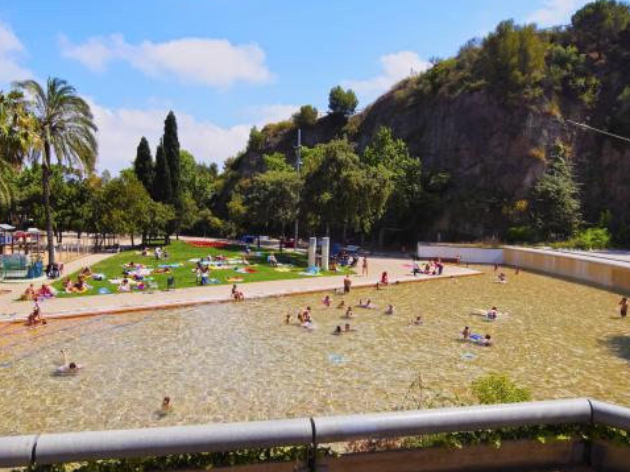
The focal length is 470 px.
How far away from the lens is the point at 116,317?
2139cm

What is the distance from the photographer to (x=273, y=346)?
18.2m

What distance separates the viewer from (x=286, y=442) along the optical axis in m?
6.67

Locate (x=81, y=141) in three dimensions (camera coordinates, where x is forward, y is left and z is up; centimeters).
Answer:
(3301, 1685, 678)

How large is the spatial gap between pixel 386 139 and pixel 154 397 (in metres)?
51.8

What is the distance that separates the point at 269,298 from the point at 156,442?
20432 millimetres

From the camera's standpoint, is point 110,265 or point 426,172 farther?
point 426,172

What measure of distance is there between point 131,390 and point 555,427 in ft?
36.1

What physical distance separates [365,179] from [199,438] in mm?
35495

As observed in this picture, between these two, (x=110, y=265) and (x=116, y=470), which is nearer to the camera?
(x=116, y=470)

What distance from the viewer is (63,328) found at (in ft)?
63.3

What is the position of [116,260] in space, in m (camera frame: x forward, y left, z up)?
(38.35, 16.59, -2.04)

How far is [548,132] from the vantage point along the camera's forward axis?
57.2 m

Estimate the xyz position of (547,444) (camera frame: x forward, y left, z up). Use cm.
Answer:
(790, -378, -342)

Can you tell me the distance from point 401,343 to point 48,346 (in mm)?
13689

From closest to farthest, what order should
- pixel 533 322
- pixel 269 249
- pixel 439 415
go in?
pixel 439 415 → pixel 533 322 → pixel 269 249

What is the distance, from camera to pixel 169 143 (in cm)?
5863

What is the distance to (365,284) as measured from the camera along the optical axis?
3167cm

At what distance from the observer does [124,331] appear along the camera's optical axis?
63.4ft

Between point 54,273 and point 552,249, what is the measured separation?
42640mm

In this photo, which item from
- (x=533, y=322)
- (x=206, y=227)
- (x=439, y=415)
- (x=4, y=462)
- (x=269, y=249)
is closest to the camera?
(x=4, y=462)

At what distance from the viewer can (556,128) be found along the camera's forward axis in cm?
5738

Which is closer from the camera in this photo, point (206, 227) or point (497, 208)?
point (497, 208)
